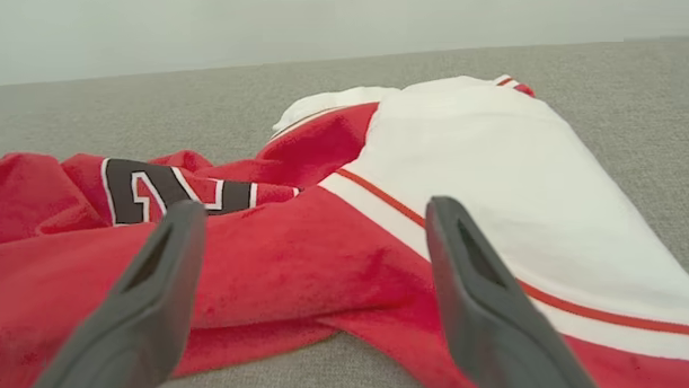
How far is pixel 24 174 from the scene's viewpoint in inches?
10.45

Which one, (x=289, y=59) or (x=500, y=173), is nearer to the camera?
(x=500, y=173)

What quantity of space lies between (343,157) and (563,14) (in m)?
0.459

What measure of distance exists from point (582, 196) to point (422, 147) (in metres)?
0.068

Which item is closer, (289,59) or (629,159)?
(629,159)

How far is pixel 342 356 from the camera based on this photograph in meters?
0.218

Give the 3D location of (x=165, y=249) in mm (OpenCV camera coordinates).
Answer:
(-31, 10, 96)

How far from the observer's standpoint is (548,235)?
20.4cm

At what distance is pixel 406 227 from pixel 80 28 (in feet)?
2.118

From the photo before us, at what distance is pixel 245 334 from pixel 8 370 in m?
0.092

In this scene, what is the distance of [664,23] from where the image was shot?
0.602 meters

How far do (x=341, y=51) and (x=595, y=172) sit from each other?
49.0 centimetres

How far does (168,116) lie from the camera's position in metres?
0.401

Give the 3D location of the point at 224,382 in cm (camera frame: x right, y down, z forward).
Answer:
(-4.7, 7.5, 21.6)

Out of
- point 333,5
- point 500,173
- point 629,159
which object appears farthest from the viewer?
point 333,5

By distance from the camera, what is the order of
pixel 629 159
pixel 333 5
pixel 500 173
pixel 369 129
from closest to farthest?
1. pixel 500 173
2. pixel 369 129
3. pixel 629 159
4. pixel 333 5

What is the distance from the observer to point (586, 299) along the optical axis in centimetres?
19.1

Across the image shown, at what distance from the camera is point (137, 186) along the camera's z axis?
10.01 inches

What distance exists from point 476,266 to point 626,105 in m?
0.297

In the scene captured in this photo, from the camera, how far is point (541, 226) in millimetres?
206

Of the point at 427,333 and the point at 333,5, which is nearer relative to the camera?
the point at 427,333

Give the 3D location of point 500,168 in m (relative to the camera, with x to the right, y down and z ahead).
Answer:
(0.064, -0.010, 0.226)

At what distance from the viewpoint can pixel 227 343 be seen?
0.221 metres
